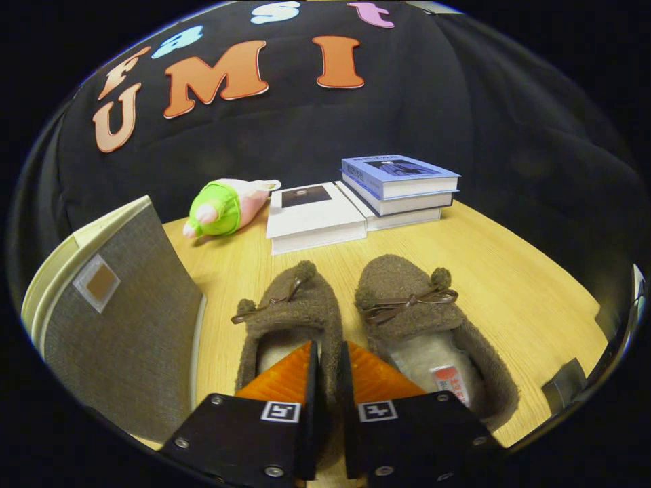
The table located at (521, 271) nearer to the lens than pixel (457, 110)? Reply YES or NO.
YES.
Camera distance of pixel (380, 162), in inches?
17.5 inches.
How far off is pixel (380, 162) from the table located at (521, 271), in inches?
14.6 inches.
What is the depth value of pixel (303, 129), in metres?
0.617 metres.
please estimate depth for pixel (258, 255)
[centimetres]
36.1 centimetres.
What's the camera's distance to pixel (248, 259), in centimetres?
35.1 centimetres.
